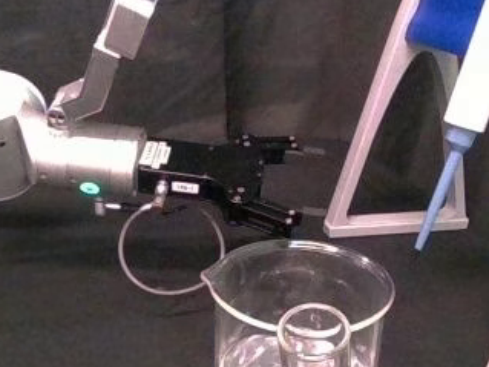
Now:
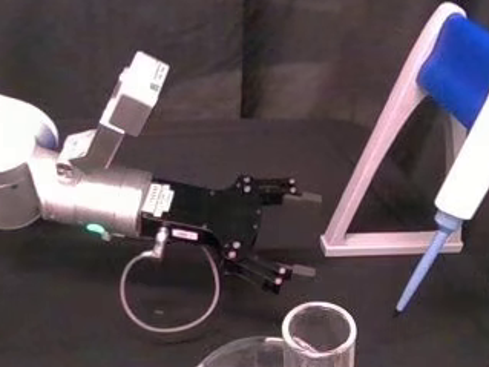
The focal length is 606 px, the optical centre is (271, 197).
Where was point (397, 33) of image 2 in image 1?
[374, 46]
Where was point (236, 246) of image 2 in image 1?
[241, 191]
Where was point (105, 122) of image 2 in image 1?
[99, 46]
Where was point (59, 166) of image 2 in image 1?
[49, 116]
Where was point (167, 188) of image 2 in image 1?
[164, 144]
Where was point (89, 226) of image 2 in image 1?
[83, 186]
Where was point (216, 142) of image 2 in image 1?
hidden
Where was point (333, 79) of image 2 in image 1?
[315, 96]
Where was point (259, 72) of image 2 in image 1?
[242, 98]
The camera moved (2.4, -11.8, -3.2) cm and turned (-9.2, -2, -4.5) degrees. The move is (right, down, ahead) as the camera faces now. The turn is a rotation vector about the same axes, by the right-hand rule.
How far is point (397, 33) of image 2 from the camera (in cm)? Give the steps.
In image 1: (374, 46)
Lens distortion: small
With the camera's turn undone = (374, 46) rotated by (9.2, 2, 4.5) degrees = (418, -54)
Disparity in y = -54 - 33 = -87 px
Pixels from centre = -54 - 197 = -251 px
Depth = (focal length * move down - pixels from centre * move ahead) / disparity = (606 * (-11.8) - (-251) * (-3.2)) / (-87) = (-7150.8 - 803.2) / (-87) = -7954 / (-87) = 91.4 cm
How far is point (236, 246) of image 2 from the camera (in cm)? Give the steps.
In image 1: (241, 191)
Lens distortion: small
With the camera's turn undone = (241, 191) rotated by (9.2, 2, 4.5) degrees = (266, 91)
Disparity in y = 91 - 246 = -155 px
Pixels from centre = 91 - 197 = -106 px
Depth = (focal length * move down - pixels from centre * move ahead) / disparity = (606 * (-11.8) - (-106) * (-3.2)) / (-155) = (-7150.8 - 339.2) / (-155) = -7490 / (-155) = 48.3 cm
